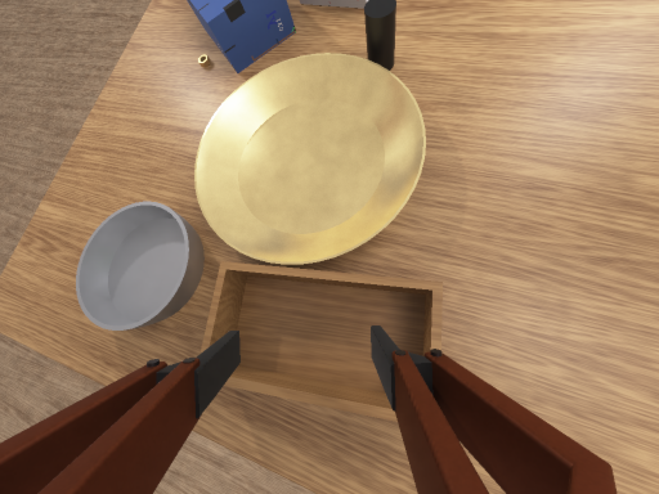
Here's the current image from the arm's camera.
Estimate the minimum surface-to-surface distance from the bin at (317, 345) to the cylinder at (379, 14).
22.4 cm.

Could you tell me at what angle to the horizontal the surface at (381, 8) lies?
0°.

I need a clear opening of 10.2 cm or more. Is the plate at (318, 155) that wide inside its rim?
Yes.

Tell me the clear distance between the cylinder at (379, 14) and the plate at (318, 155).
1.2 cm.

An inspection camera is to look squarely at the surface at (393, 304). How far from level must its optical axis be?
90°.

